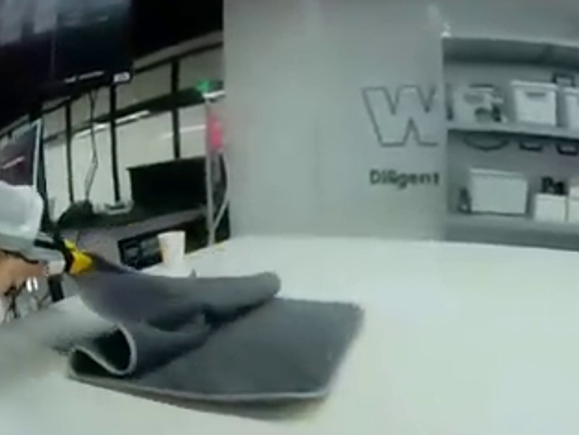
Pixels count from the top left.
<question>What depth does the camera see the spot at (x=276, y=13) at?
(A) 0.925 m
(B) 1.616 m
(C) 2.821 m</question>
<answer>C</answer>
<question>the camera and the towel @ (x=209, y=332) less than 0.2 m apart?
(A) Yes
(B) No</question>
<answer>B</answer>
